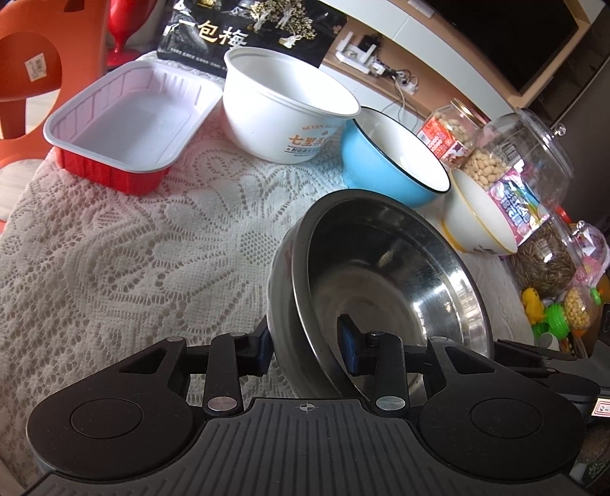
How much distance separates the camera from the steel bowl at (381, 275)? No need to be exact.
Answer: 21cm
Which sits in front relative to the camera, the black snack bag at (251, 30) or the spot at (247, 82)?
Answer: the spot at (247, 82)
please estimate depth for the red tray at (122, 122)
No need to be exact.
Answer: 21cm
